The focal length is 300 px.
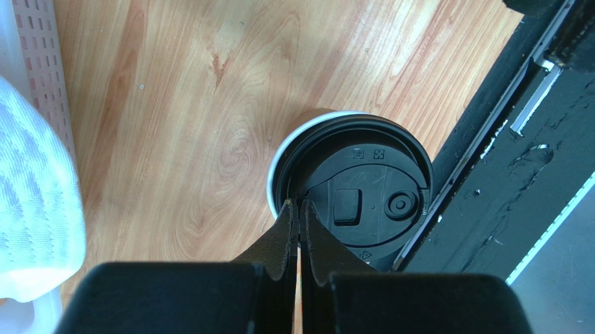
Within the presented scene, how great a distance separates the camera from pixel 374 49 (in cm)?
23.6

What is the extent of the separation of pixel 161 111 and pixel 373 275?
0.797ft

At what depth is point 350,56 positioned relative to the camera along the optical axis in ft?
0.776

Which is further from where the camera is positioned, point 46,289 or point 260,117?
point 260,117

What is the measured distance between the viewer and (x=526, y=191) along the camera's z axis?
293 mm

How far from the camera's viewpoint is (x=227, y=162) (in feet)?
0.845

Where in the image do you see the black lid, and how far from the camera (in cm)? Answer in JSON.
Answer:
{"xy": [363, 198], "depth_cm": 15.4}

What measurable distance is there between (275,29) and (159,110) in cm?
11.0

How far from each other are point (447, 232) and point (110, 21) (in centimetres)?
34.4

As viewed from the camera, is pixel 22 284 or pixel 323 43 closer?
pixel 22 284

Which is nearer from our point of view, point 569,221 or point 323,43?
point 323,43

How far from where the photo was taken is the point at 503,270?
1.066 feet

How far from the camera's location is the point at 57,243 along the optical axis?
0.135 metres

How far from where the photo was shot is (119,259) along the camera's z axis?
281mm

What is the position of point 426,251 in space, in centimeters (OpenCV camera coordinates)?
(13.0, 8.5, 31.2)

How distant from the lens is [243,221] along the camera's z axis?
279 millimetres

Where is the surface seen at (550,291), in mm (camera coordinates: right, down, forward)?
(289, 141, 347)

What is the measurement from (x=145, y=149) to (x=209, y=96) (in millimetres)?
70
